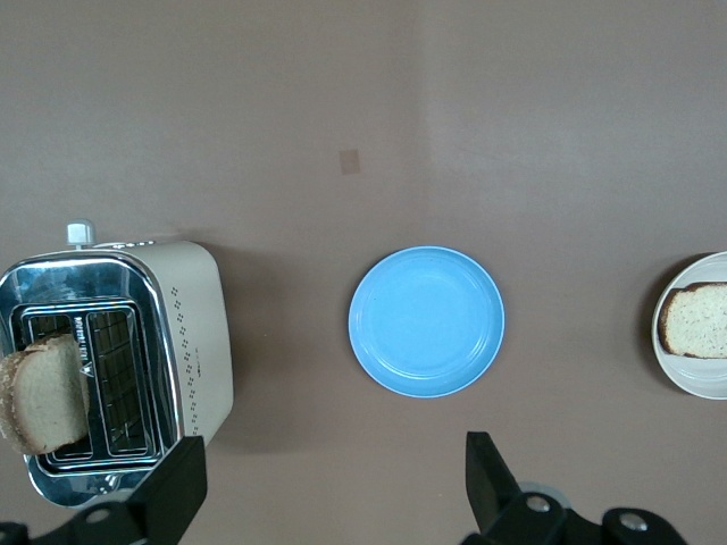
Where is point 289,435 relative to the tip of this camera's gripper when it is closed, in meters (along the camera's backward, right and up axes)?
(-0.441, -0.097, -0.156)

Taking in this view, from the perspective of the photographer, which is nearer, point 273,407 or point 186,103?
point 186,103

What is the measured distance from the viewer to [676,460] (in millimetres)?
613

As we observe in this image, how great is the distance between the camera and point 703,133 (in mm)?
549

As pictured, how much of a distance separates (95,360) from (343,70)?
1.374 feet

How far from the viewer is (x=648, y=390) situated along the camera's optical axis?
598mm

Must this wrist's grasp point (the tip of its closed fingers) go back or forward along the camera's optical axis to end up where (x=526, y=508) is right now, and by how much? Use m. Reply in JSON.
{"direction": "back", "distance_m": 0.061}

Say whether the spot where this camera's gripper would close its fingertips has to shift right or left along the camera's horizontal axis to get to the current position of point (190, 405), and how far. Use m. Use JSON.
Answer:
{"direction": "left", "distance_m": 0.165}

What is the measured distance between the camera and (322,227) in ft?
1.851

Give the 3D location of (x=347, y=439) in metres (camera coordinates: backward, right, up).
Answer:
(-0.606, -0.028, -0.224)

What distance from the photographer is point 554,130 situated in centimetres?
54.8

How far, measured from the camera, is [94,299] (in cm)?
38.9

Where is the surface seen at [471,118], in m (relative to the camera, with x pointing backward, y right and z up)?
(-0.545, 0.130, 0.198)

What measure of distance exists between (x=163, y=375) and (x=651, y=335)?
23.52 inches

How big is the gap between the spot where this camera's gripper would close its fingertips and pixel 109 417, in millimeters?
353

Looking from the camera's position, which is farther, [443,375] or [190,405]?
[443,375]

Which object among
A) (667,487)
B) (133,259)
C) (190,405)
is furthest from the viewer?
(667,487)

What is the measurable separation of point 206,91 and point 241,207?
0.147 metres

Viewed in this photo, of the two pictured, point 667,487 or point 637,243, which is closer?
point 637,243

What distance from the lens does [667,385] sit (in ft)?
1.957

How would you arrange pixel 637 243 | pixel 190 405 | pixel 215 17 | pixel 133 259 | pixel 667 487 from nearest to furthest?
pixel 133 259 → pixel 190 405 → pixel 215 17 → pixel 637 243 → pixel 667 487

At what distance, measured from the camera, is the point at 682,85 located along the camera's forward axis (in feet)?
1.773

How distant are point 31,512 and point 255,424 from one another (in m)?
0.348

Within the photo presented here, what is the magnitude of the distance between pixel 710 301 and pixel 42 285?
29.48 inches

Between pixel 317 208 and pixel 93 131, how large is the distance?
11.60 inches

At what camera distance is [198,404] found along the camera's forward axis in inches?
17.85

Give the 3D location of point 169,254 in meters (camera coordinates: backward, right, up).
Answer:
(-0.458, -0.206, 0.024)
